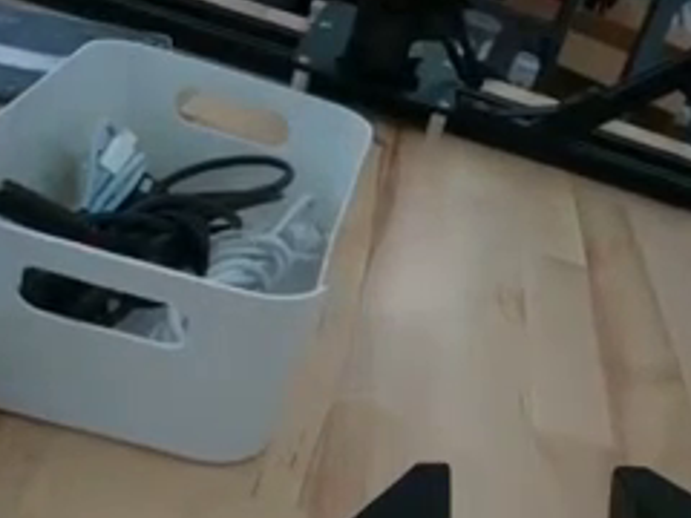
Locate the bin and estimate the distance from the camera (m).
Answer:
(105, 361), 0.318 m

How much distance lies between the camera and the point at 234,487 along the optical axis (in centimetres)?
33.5

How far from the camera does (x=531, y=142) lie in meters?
0.713

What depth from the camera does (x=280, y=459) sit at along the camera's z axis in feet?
1.164

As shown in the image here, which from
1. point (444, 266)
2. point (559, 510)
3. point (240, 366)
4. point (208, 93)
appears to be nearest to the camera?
point (240, 366)

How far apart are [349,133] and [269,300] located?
0.148 m

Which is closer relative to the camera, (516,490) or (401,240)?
(516,490)

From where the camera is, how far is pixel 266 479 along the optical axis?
1.128 feet

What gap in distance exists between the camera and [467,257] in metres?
0.542

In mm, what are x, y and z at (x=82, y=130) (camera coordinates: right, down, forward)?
(-107, -52, 407)

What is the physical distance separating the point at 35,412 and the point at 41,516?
0.145ft

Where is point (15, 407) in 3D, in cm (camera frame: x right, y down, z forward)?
(-11.5, 5.3, 33.8)

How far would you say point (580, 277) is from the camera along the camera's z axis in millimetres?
559

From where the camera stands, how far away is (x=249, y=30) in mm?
754

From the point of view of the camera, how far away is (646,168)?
716 mm

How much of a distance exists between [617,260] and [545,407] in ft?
0.645

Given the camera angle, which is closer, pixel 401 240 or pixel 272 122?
pixel 272 122

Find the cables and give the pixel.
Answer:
(177, 202)

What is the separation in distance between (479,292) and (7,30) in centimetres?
35.0
